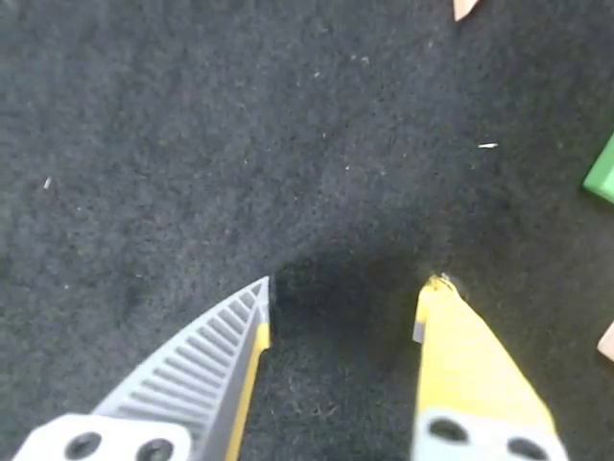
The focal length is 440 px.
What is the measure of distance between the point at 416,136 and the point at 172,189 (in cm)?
7.0

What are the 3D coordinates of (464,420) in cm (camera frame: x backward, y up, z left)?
(-7.7, -3.4, -3.0)

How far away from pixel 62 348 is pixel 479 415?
121 millimetres

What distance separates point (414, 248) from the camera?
12.8 cm

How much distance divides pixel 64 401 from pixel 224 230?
79mm

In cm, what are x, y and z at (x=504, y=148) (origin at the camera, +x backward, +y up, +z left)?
(-12.1, 2.1, -5.7)

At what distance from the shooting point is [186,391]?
0.286 ft

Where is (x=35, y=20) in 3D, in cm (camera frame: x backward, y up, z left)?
(-11.3, 5.3, 6.8)

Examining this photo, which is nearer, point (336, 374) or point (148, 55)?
point (148, 55)

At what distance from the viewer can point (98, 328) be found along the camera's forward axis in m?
0.135

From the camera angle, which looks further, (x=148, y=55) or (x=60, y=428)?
(x=148, y=55)

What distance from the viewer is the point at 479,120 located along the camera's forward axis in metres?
0.119

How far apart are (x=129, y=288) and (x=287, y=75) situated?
0.254 feet

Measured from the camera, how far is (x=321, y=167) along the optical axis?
0.122 meters

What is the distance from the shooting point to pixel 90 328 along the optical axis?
0.135 metres

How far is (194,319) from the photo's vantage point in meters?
0.134

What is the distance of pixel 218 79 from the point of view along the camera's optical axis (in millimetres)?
117

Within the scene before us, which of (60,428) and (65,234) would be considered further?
(65,234)

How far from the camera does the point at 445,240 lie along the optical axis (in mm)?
128

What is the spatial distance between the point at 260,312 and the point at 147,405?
38mm

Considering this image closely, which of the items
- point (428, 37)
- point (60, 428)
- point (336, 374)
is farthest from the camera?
point (336, 374)

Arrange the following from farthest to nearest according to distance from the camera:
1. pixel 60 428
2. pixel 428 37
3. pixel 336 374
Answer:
pixel 336 374 > pixel 428 37 > pixel 60 428

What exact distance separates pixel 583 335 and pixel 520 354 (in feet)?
0.066
